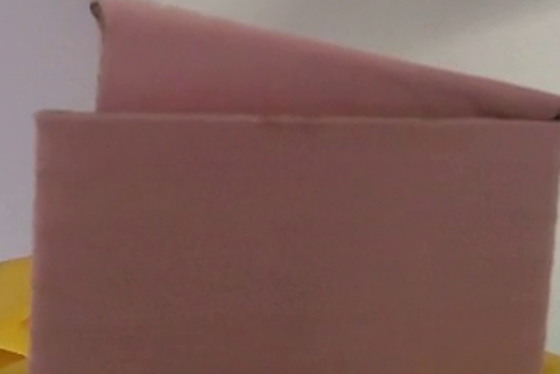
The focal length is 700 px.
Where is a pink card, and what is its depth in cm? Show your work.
Position in the image: (295, 234)
Opposite edges: (35, 261), (548, 280)
Apparent size = sqrt((548 - 35)^2 + (280 - 261)^2) = 513 px
Actual size: about 4.3 cm
Depth = focal length * actual size / apparent size = 700 * 4.3 / 513 = 5.9 cm
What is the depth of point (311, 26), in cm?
43.6
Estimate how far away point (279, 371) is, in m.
0.06
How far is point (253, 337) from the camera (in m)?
0.06
